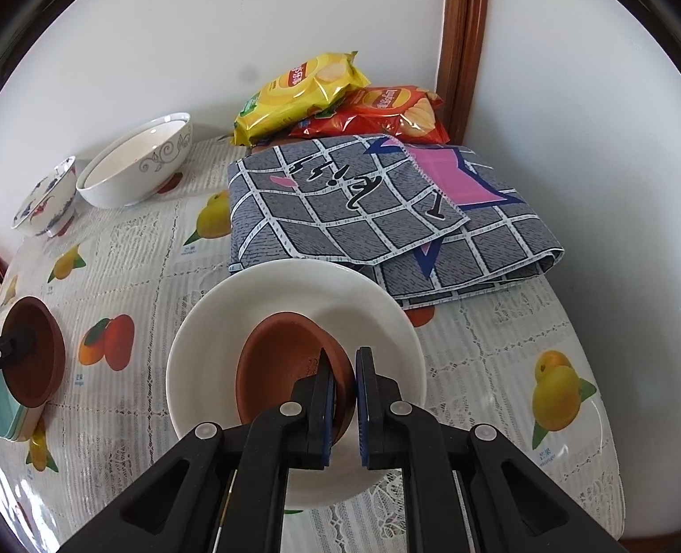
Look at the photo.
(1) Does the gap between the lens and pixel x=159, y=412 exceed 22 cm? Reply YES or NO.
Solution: NO.
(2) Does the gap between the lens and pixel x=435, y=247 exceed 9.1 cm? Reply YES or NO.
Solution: YES.
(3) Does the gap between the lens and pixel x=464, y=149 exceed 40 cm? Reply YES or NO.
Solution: NO.
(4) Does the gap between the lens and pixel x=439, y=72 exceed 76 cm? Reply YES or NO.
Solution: NO.
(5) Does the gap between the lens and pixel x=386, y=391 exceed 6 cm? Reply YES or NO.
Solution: YES.
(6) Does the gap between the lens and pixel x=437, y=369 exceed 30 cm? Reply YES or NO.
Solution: NO.
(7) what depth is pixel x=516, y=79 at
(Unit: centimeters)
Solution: 26.5 cm.
